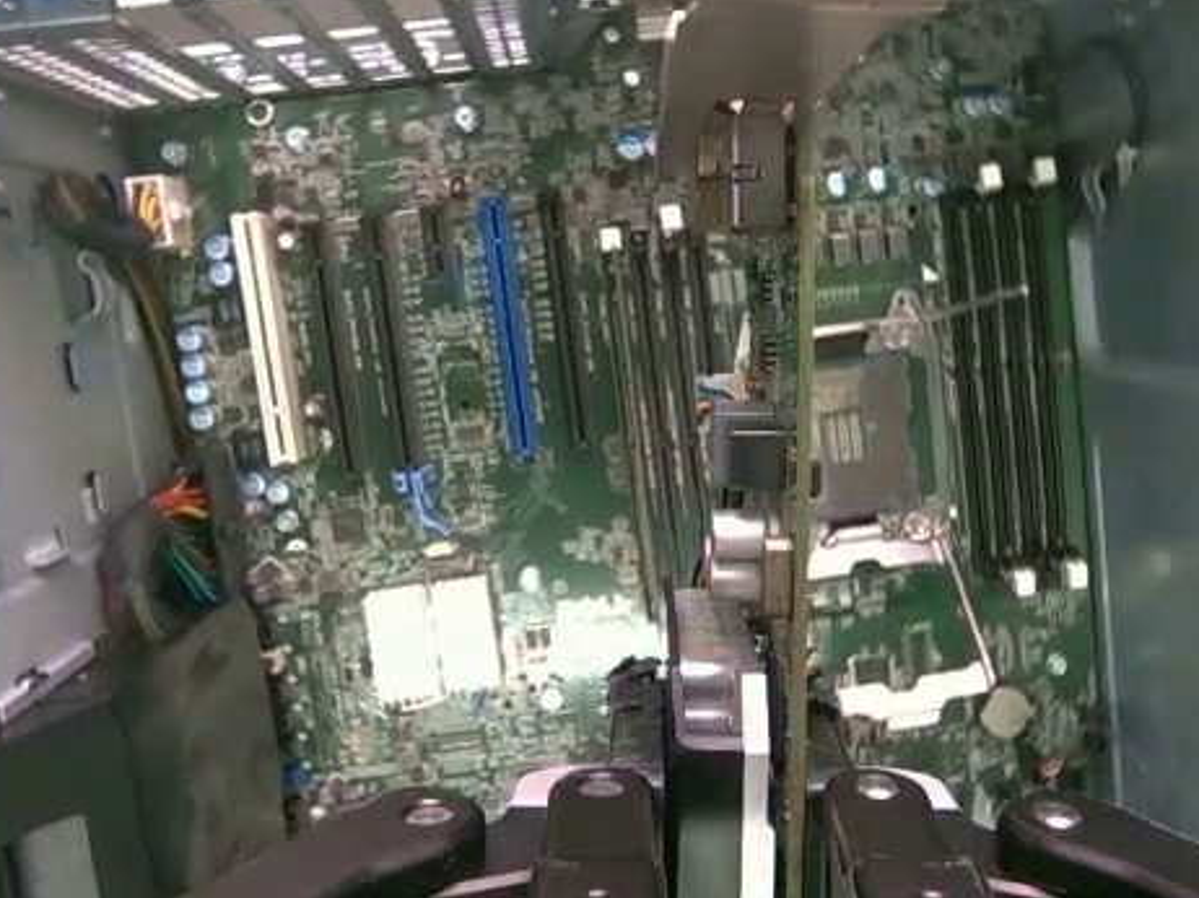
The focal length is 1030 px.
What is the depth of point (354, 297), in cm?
35.8
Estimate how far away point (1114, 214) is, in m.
0.35
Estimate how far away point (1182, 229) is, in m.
0.30
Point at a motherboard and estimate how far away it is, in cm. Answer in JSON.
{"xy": [460, 333], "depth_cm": 36.2}
